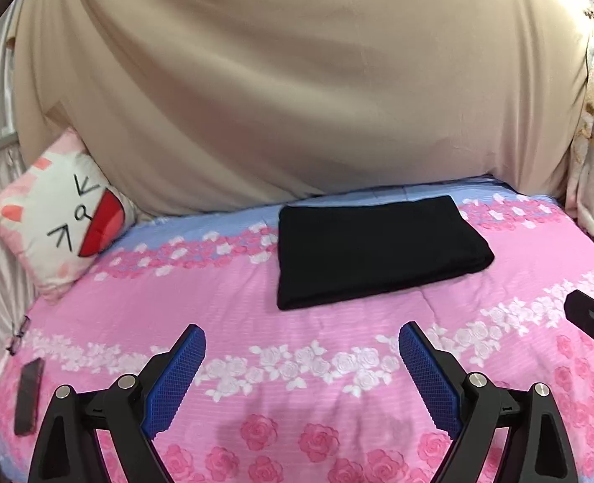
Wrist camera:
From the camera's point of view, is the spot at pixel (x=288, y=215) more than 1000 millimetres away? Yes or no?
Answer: no
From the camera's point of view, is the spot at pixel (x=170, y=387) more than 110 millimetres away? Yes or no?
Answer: no
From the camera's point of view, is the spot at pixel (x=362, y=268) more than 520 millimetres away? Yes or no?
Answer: no
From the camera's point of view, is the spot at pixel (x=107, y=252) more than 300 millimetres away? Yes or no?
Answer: yes
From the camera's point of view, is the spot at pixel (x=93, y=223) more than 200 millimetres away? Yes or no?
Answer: yes
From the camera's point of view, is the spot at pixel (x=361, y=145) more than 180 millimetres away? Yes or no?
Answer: yes
